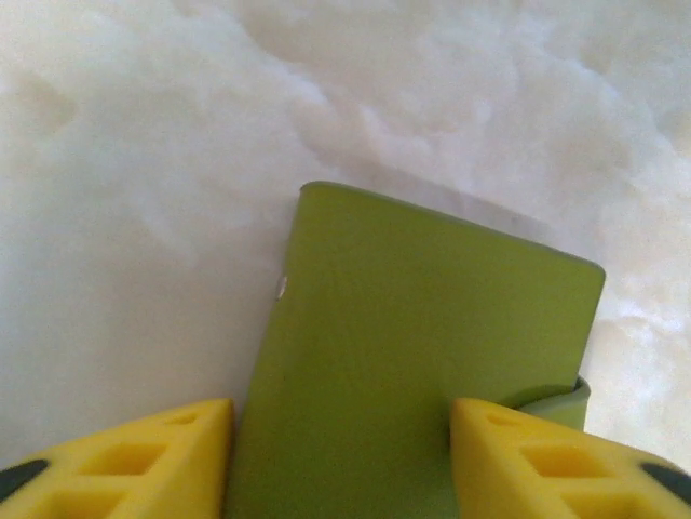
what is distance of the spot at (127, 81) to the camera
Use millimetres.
91mm
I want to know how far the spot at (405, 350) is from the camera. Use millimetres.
87mm
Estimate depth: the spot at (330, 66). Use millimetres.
103mm
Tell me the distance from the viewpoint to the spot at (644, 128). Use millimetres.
130mm
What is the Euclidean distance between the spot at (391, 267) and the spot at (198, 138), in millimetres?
51mm
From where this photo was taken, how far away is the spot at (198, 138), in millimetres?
94mm
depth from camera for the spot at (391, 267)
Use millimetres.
86mm
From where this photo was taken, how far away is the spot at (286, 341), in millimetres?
82mm
